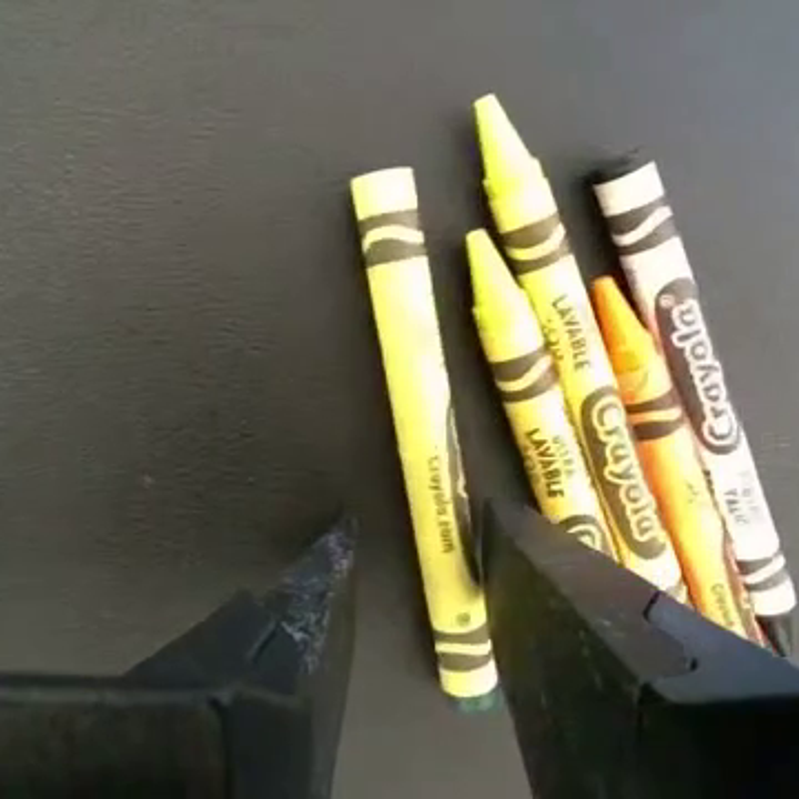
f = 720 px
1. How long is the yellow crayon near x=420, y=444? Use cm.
8.0 cm
